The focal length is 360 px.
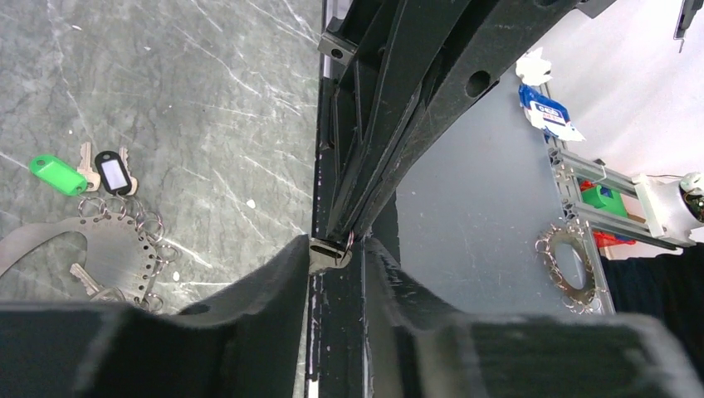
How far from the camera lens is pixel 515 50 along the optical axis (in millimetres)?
120

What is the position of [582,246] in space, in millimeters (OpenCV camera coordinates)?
(431, 85, 662)

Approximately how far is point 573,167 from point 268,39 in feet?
2.09

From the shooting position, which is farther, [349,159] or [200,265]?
[200,265]

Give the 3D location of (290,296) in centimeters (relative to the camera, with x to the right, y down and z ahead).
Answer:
(-1.7, 2.6, 9.7)

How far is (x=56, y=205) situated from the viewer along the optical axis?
313mm

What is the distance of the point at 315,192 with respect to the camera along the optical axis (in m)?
0.44

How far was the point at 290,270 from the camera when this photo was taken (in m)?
0.10

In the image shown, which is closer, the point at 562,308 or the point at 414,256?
the point at 414,256

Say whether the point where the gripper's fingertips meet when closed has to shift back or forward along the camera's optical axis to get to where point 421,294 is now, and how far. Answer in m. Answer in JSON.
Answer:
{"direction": "back", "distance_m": 0.062}

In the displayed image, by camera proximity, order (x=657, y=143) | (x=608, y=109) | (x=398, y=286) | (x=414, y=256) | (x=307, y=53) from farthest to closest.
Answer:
(x=657, y=143)
(x=608, y=109)
(x=307, y=53)
(x=414, y=256)
(x=398, y=286)

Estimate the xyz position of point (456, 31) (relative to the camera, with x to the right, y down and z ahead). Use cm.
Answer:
(3.6, -5.8, 12.2)

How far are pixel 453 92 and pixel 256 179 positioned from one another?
0.32 m

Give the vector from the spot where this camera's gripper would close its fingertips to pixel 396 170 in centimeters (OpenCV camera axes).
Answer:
(2.4, -2.9, -1.0)

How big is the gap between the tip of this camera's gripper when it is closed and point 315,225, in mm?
278

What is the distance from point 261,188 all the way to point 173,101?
0.14 m

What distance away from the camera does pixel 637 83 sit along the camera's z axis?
1310mm

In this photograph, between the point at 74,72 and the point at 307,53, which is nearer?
the point at 74,72

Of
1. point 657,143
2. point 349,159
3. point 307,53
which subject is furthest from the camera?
point 657,143

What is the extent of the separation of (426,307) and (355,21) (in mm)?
144

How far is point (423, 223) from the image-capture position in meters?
0.50

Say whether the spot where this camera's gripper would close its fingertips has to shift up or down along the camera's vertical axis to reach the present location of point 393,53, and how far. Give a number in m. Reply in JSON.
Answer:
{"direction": "up", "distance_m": 0.068}

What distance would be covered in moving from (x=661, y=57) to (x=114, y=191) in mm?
1605

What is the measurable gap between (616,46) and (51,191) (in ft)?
4.90

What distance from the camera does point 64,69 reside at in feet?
1.18

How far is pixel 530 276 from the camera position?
567 mm

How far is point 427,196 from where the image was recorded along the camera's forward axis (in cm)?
52.6
